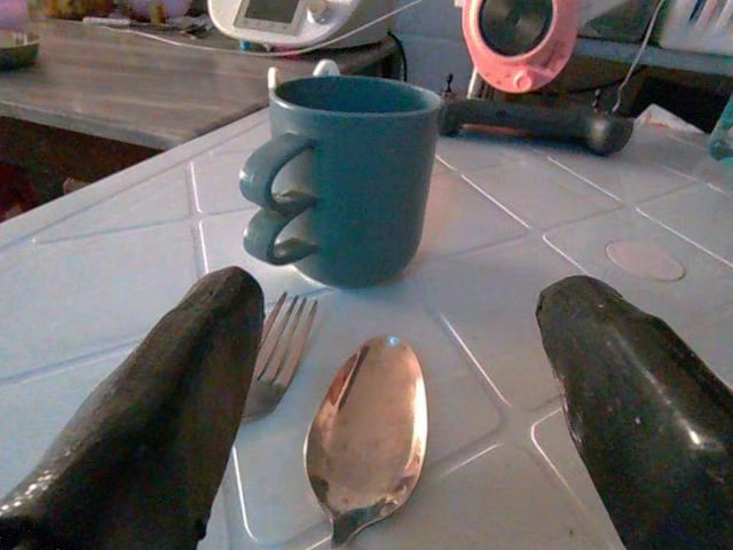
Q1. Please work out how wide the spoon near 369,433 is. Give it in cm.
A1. Roughly 4.1 centimetres.

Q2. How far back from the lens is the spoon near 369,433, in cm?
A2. Roughly 15.9 centimetres.

